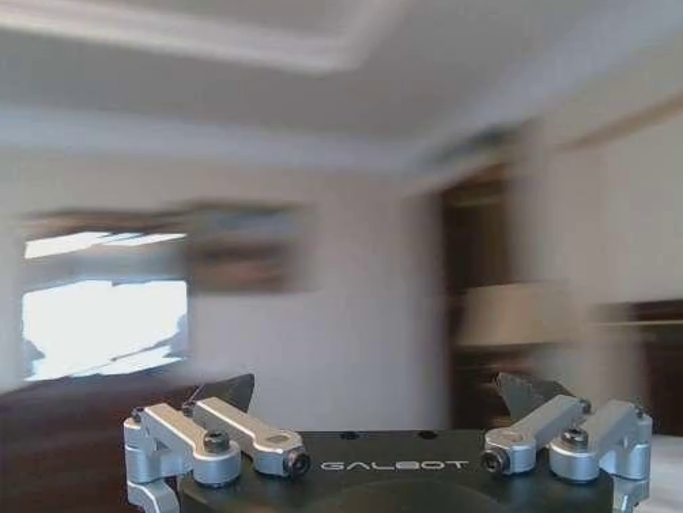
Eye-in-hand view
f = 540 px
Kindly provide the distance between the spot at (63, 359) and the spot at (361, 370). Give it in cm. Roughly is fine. ~187 cm
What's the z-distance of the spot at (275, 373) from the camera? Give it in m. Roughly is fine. 3.48 m or so.
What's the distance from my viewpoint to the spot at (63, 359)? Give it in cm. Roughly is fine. I'd estimate 298 cm.
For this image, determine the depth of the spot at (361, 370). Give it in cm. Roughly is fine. The spot at (361, 370) sits about 375 cm away.
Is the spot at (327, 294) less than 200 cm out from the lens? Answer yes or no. No.
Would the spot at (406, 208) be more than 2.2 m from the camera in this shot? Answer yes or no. Yes.
